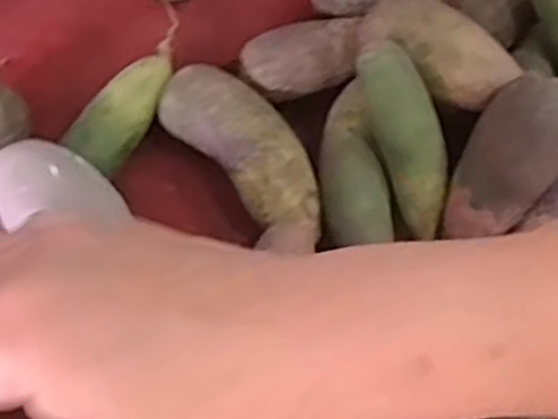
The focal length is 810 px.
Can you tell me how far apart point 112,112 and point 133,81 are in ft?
0.113

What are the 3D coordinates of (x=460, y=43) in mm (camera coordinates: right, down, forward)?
(155, -142, 681)

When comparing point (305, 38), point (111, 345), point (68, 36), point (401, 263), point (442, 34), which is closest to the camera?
point (111, 345)

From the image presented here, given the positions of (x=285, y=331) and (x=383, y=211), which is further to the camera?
(x=383, y=211)

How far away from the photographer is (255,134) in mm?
707

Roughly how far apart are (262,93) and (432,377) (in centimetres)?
56.9

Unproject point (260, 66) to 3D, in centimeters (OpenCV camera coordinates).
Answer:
(-1.7, -13.1, 74.0)

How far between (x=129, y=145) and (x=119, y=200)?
0.169 ft

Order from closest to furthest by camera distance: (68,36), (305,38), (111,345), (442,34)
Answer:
(111,345), (442,34), (305,38), (68,36)

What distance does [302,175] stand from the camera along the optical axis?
0.706 metres

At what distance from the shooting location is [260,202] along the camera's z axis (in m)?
0.697

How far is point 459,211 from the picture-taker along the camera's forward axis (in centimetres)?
68.8

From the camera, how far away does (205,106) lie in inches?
28.48

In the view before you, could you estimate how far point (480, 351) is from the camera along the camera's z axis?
19.6 centimetres

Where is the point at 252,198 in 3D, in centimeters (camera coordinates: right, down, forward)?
(-2.2, -1.0, 70.0)

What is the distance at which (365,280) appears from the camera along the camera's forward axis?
0.200 metres

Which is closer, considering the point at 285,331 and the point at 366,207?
the point at 285,331

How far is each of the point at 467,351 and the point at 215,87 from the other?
56.2 cm

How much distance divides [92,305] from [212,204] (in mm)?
598

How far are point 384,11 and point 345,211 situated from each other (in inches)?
6.94

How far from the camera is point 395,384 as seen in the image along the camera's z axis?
0.638 ft

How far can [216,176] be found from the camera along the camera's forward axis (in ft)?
2.579

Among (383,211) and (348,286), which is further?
(383,211)
